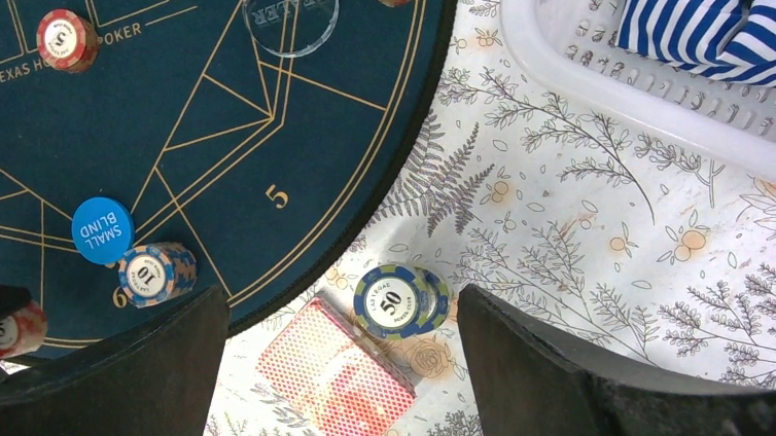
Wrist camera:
Query: If the image is split into two equal columns numbered 0 and 1 from the left, which holds the blue disc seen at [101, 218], column 1 or column 0?
Result: column 0
Query: In pixel coordinates with the origin at the top-left and y increasing downward, which has the larger y value: the blue disc or the red-edged chip seen at [62, 31]?
Result: the blue disc
